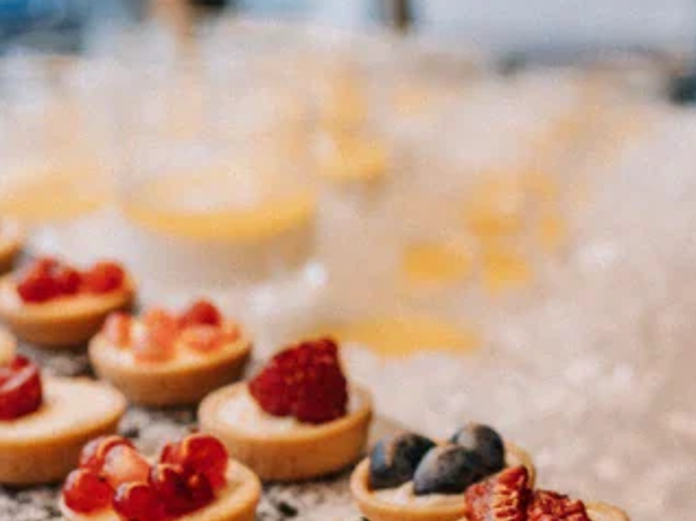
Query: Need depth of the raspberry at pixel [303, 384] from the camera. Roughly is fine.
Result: 63 cm
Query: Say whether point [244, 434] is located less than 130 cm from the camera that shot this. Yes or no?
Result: yes
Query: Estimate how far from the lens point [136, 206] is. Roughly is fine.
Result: 84 cm
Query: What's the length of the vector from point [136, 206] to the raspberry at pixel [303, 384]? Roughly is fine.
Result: 24 cm
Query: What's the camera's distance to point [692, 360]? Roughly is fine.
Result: 83 cm
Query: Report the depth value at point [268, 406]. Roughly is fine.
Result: 64 cm
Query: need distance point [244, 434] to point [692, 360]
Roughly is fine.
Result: 24 cm
